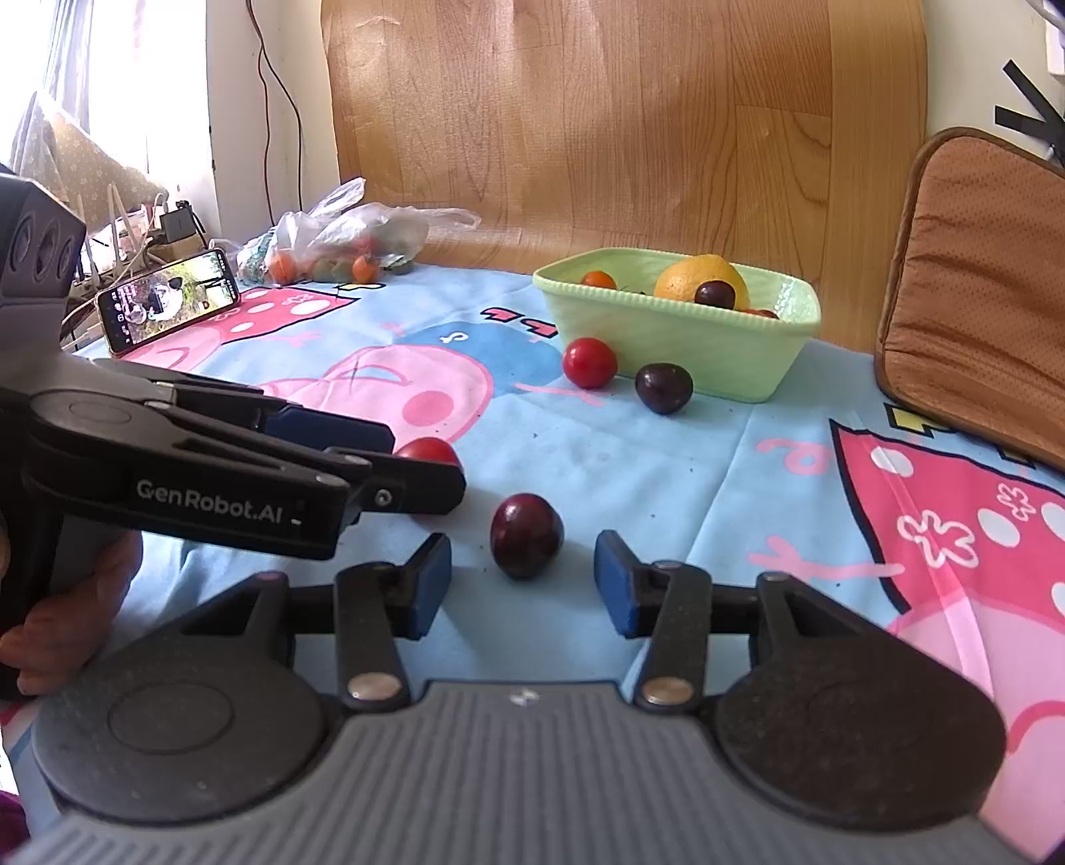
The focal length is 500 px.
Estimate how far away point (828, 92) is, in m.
0.28
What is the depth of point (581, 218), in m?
0.49
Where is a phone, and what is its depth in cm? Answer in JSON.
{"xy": [138, 311], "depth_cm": 38.1}
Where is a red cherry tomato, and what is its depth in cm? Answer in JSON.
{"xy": [590, 364], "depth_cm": 25.8}
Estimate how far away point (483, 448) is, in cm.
22.2
